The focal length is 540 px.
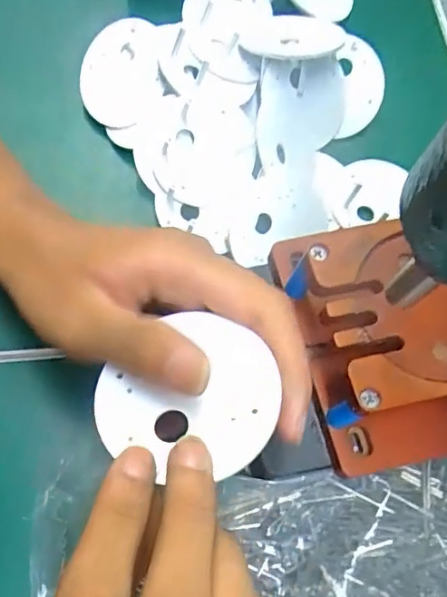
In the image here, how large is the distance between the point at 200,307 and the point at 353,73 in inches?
10.08

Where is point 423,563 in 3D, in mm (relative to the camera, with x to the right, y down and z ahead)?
(94, 126, 251)

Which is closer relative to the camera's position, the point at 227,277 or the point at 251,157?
the point at 227,277

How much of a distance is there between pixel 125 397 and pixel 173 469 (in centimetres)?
4.0

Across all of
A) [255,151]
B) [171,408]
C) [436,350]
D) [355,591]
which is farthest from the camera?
[255,151]

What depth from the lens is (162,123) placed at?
0.340 metres

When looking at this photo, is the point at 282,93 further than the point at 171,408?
Yes

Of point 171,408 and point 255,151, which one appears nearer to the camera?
point 171,408

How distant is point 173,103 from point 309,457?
221 millimetres

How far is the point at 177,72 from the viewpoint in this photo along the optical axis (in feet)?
1.142

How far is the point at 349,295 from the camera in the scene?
8.61 inches

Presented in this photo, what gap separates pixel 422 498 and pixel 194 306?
0.161m

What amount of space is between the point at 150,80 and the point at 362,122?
5.52 inches

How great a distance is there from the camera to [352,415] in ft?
0.741

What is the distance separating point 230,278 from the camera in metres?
0.184

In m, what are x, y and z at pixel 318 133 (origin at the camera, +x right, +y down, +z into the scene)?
(0.058, -0.102, 0.373)

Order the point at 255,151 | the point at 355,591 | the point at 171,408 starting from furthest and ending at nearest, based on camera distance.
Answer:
the point at 255,151
the point at 355,591
the point at 171,408

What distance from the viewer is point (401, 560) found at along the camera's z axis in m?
0.252

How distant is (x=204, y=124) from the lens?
1.107ft

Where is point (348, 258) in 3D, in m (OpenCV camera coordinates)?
(0.048, -0.014, 0.223)

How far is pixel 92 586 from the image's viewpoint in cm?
12.2

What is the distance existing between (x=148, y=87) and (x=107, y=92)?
0.096 feet

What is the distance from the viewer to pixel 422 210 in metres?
0.138
